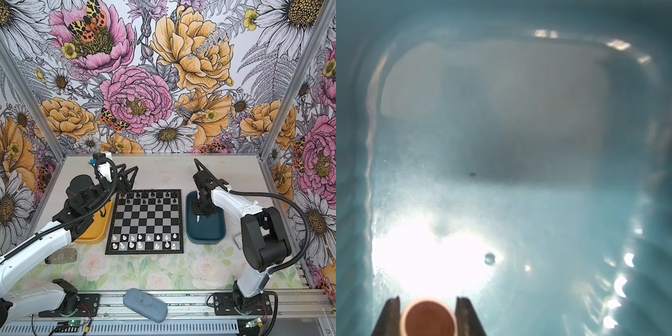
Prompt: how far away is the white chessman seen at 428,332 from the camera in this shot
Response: Approximately 7.2 centimetres.

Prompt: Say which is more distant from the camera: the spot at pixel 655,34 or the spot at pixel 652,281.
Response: The spot at pixel 652,281 is the more distant one.

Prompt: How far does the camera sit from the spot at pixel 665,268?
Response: Roughly 15.2 centimetres from the viewpoint.

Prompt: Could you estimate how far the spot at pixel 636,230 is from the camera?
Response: 15.5 centimetres or so.

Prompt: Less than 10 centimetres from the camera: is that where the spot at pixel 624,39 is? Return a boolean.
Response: false

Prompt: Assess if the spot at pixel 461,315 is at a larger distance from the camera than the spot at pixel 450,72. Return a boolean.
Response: false

